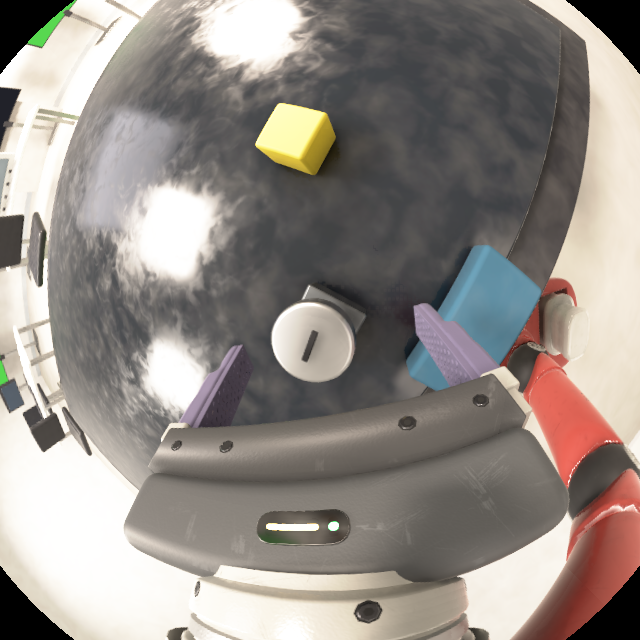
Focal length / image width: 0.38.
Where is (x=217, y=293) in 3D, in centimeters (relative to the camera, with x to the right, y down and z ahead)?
(-12.1, -3.1, 26.8)

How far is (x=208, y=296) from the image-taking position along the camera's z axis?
0.27 meters

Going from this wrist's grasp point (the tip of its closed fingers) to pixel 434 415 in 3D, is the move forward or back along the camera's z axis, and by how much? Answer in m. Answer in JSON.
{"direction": "back", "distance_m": 0.099}

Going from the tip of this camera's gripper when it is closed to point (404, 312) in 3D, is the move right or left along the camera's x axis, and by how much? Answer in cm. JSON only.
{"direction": "right", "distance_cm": 7.7}

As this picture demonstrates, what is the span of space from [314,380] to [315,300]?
0.206 feet

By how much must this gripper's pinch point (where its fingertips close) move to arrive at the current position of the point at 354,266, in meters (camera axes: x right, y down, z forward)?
(0.027, -0.063, 0.075)

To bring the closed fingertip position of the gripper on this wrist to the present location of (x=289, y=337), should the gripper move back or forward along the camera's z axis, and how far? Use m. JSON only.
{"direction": "forward", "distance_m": 0.030}

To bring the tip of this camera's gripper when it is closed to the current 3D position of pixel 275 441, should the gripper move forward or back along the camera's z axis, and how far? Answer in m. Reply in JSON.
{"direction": "back", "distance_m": 0.093}

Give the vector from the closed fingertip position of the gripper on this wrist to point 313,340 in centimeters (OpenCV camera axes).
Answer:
(-1.0, 0.2, 2.3)

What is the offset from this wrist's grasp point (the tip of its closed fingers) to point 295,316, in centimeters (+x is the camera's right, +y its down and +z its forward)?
(-2.4, -1.5, 2.5)

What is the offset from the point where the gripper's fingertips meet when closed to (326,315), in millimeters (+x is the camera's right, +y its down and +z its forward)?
(-1, -16, 19)

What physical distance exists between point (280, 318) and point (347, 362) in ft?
0.20

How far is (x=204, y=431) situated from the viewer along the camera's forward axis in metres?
0.07

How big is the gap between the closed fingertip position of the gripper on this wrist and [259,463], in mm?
104

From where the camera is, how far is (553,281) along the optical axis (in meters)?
0.49

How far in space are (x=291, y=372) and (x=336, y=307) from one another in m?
0.06

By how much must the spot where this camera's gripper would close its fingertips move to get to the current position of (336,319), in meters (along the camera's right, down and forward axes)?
(0.006, -0.013, 0.018)

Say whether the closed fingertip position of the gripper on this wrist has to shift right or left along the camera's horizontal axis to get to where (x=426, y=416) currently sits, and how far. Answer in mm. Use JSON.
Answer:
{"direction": "right", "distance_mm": 21}

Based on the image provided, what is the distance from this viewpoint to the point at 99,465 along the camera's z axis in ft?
9.37

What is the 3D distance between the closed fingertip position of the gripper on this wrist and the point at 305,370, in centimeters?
4.7
